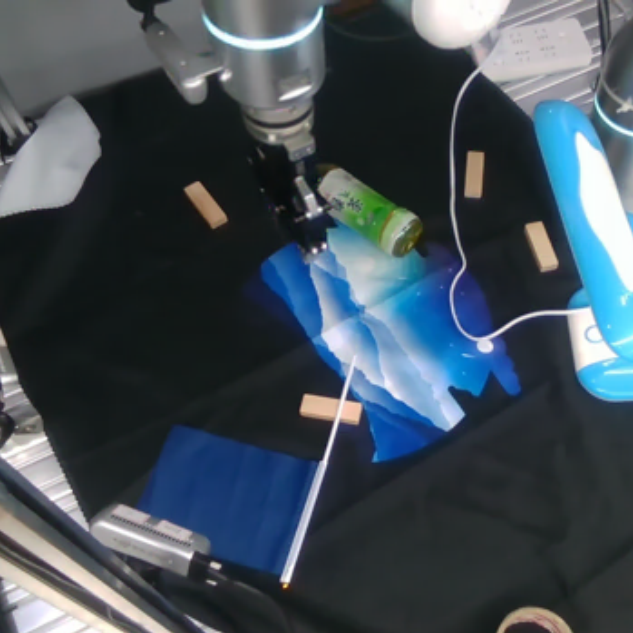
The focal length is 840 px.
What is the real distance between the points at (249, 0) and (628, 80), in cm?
53.2
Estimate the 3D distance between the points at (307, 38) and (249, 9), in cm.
6.3
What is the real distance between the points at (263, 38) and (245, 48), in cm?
2.8
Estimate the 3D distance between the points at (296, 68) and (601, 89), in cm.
49.8
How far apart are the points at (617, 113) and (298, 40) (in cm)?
50.6
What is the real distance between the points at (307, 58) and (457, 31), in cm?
14.7
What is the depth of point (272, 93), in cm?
73.9
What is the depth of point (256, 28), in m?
0.68
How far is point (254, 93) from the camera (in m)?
0.74
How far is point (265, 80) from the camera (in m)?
0.73
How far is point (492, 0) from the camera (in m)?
0.66
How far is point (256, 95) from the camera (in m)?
0.74
